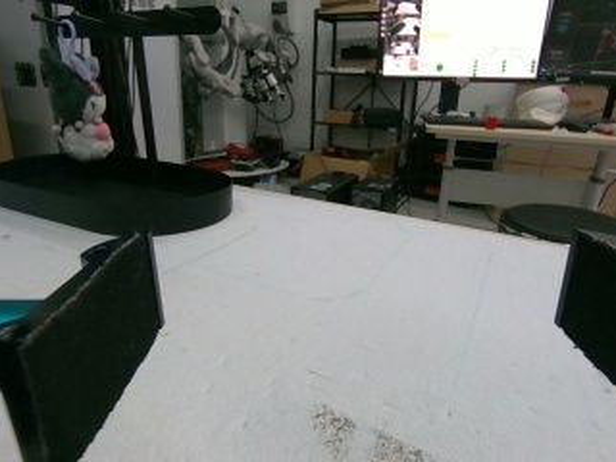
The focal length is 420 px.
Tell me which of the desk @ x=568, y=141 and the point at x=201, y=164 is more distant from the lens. the point at x=201, y=164
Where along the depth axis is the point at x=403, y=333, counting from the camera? roughly 23.4 cm
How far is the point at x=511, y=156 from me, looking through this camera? roughly 235.9 cm
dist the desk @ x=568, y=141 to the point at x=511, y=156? roughly 118.2 cm
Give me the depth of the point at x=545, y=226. roughly 100.8 cm
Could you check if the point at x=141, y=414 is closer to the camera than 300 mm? yes
